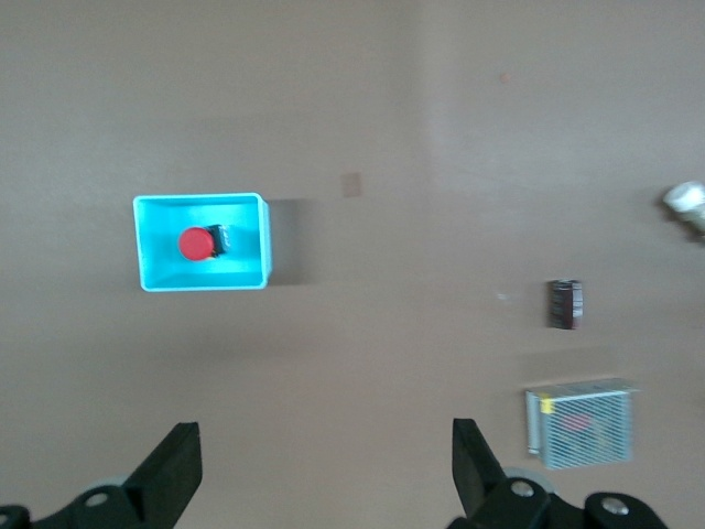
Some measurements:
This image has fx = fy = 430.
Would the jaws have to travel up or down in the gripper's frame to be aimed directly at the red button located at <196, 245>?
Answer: up
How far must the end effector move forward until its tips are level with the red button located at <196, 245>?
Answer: 12.6 inches
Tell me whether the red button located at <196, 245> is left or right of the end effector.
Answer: left
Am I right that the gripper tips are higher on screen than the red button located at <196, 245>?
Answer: no
